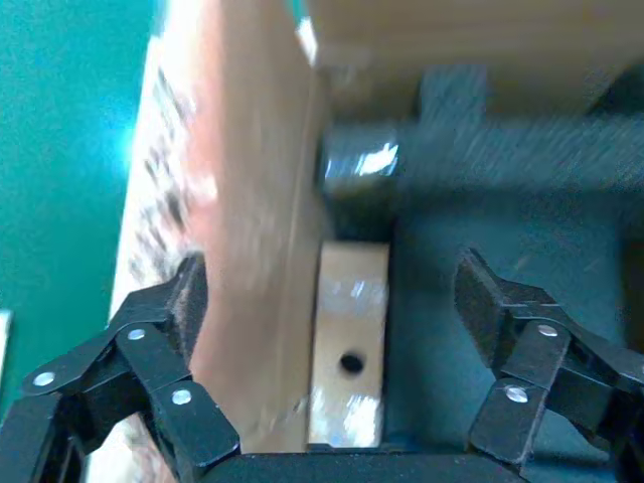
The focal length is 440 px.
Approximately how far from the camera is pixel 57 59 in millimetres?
350

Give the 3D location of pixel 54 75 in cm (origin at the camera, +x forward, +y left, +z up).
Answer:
(34.8, 21.9, 13.6)

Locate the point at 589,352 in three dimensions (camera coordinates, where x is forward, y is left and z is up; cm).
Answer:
(10.6, -6.4, -2.7)

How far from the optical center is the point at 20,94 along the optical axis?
0.339m

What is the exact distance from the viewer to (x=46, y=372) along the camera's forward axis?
95mm

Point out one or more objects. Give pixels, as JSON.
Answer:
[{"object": "cardboard box", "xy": [350, 353]}, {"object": "carton wall", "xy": [247, 251]}]

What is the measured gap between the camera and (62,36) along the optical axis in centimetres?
35.4

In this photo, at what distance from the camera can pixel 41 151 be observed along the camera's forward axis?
0.337 meters

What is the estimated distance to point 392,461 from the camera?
73mm

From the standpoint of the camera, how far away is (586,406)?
106 mm

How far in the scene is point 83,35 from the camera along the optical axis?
35.8 cm
